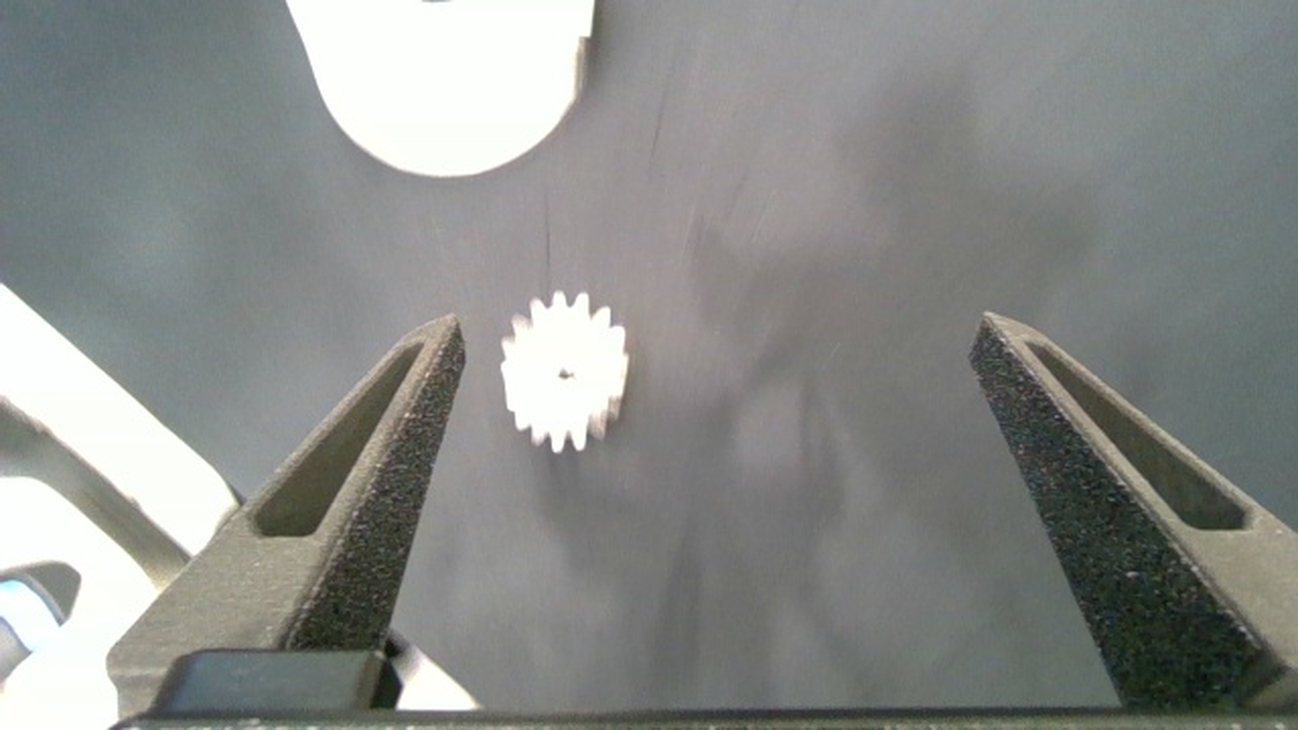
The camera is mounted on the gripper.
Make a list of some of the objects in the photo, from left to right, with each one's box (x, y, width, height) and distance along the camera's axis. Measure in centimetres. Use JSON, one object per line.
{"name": "white rounded plastic part", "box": [0, 477, 158, 251], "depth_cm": 32.1}
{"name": "white rounded plastic part", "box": [288, 0, 306, 176], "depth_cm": 28.9}
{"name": "white plastic gear", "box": [501, 292, 128, 162], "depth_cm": 28.2}

